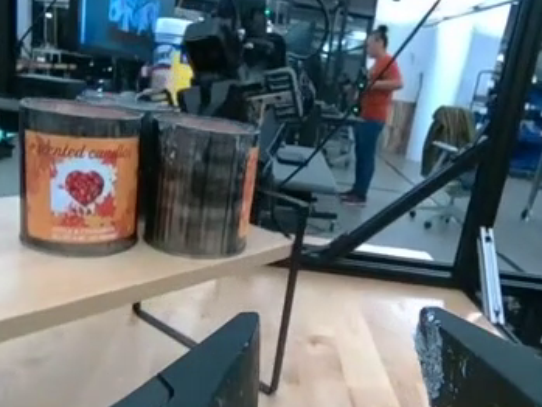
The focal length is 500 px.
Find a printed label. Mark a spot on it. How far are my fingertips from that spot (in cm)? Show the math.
Where the fingertips would meet: pixel (336, 328), depth ≈ 11.0 cm
Printed label: pixel (79, 171), depth ≈ 30.0 cm
Forward = object depth − fingertip depth = 30.0 − 11.0 = 19.0 cm
Right of the fingertips ≈ -13.6 cm
Down from the fingertips ≈ -6.0 cm
Distance = √(forward² + right² + down²) = √(19.0² + (-13.6)² + (-6.0)²) = 24.1 cm
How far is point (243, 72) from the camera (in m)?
0.562
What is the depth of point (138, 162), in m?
0.343
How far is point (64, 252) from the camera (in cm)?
31.4
